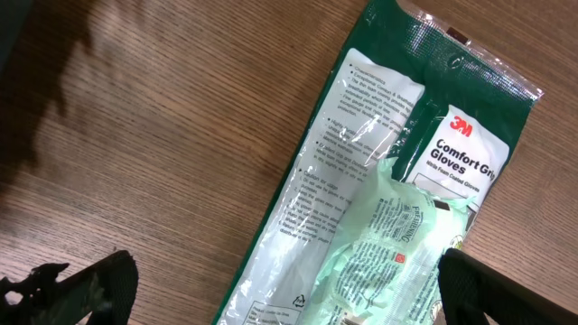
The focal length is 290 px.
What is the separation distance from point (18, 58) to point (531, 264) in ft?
1.172

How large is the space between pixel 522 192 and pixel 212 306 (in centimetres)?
22.8

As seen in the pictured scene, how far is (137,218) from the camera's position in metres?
0.174

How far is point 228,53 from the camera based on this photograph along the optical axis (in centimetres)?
17.3

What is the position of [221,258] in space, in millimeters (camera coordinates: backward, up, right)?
(-183, -60, -43)

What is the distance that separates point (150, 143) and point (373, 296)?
0.153 metres

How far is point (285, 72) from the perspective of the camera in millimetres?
178

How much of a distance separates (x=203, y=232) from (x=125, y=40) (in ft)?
0.395

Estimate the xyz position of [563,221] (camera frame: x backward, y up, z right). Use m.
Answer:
(-0.215, -0.043, 0.202)

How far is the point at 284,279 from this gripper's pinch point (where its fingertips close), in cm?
10.0

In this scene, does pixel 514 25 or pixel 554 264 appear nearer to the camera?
pixel 514 25

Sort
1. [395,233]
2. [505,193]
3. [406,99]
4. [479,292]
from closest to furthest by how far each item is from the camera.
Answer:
[479,292] < [395,233] < [406,99] < [505,193]

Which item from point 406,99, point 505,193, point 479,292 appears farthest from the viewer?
point 505,193

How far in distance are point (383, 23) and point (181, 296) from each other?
0.211 meters

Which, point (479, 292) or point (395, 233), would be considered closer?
point (479, 292)

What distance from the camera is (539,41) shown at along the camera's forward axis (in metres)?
0.199

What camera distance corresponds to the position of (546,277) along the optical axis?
0.218 m

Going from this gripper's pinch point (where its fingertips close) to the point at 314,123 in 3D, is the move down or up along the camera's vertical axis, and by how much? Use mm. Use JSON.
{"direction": "up", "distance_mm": 58}

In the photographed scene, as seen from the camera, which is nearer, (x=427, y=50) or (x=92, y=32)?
(x=92, y=32)

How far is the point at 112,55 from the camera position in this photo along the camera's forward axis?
0.164m

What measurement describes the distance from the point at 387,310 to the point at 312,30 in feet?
0.549

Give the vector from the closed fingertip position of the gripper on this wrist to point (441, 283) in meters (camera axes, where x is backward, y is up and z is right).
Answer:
(0.008, -0.002, 0.046)

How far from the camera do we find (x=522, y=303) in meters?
0.062

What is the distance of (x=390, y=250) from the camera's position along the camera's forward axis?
15.2cm

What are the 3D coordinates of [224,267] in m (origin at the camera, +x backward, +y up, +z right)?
(-0.184, -0.066, -0.041)

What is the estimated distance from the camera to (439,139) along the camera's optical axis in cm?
18.4

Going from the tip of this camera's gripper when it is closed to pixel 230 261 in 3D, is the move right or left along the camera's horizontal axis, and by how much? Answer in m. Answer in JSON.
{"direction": "left", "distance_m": 0.036}
